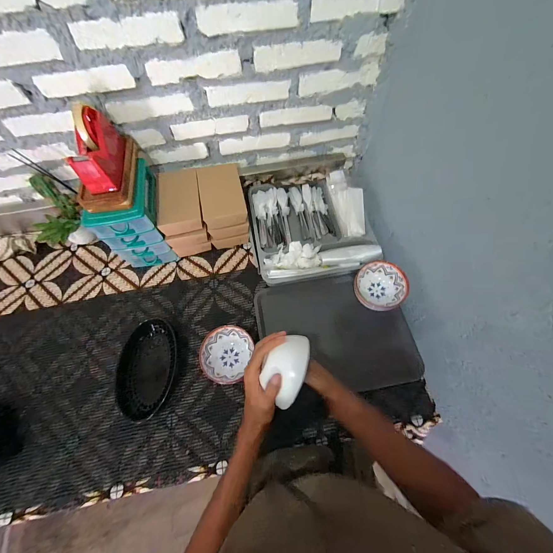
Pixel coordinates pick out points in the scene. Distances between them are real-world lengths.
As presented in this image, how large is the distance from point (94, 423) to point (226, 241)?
0.530 metres

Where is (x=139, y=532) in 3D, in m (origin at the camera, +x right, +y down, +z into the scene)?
(-0.602, 1.118, 1.080)

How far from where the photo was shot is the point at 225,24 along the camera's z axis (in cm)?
47.1

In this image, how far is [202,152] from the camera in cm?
68.7

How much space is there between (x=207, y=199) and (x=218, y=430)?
0.548 meters

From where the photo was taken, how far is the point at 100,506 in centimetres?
108.3

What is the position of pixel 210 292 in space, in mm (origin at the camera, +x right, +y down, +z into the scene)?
(-184, 45, 688)

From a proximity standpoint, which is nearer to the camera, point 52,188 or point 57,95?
point 57,95

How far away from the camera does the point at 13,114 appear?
0.522 meters

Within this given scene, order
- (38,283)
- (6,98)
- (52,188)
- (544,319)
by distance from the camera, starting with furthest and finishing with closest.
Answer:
(38,283), (52,188), (6,98), (544,319)

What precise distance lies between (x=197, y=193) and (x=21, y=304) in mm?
584

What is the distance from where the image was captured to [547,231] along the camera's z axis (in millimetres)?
358

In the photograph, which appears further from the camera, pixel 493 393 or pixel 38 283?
pixel 38 283

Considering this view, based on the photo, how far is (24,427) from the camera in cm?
54.7

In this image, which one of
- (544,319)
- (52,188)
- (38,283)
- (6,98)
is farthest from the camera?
(38,283)

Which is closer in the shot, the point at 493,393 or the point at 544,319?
the point at 544,319

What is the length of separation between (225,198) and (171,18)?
13.25 inches

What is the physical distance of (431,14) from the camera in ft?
1.545

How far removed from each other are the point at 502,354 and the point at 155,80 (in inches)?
34.38

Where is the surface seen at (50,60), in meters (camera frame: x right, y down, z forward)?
(-0.426, -0.407, 0.464)

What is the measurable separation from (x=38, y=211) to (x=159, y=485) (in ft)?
2.586

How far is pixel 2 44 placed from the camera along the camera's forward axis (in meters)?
0.432

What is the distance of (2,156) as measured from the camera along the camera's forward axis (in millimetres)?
590
